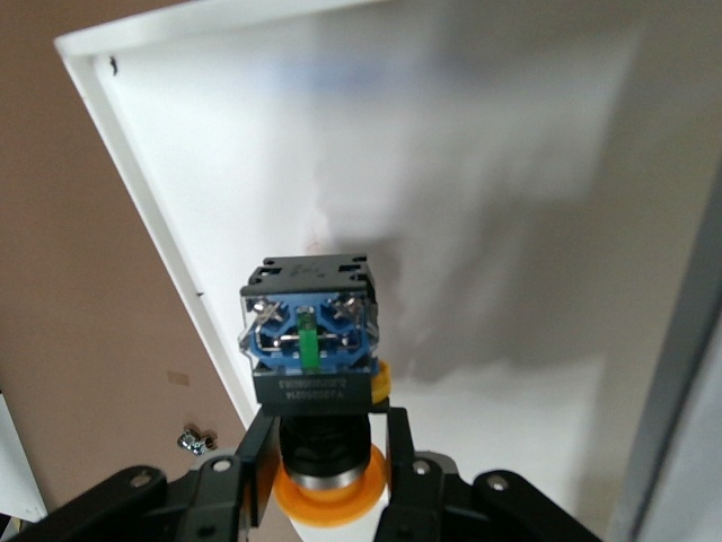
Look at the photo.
> The spot at pixel <86, 481> is further than the spot at pixel <313, 390> by how much? (in inches)
26.7
> The spot at pixel <379, 54> is further than the spot at pixel <209, 513> by how much? (in inches)
1.4
> The spot at pixel <160, 263> is further than the spot at pixel <367, 384> by how much? (in inches)
13.7
> I'm wondering how far the spot at pixel <209, 513> is from the spot at pixel <313, 390>. (in inches)
1.5
> what depth is the spot at pixel <35, 395> at
(in inches)
26.0
> What is the Euclidean distance between the spot at pixel <35, 395> and the spot at pixel <367, 384>? (in inches)
29.8
